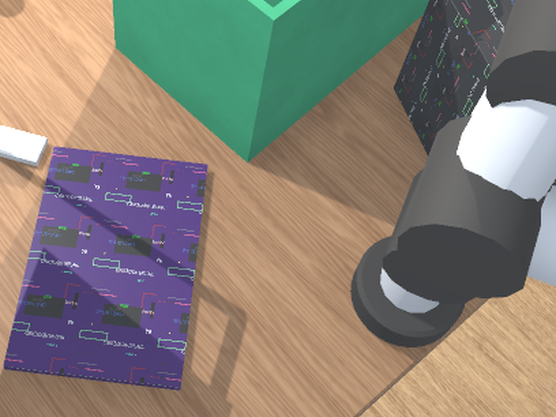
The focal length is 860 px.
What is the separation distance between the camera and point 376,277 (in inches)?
31.21

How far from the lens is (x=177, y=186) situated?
0.839 meters

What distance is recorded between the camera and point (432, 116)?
2.858 ft

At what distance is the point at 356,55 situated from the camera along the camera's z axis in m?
0.907

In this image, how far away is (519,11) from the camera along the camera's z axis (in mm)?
488

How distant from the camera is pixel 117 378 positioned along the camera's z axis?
2.439 ft

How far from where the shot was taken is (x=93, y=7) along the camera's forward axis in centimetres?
94.3

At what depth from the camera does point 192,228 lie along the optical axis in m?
0.820

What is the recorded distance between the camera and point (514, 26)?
0.483 meters
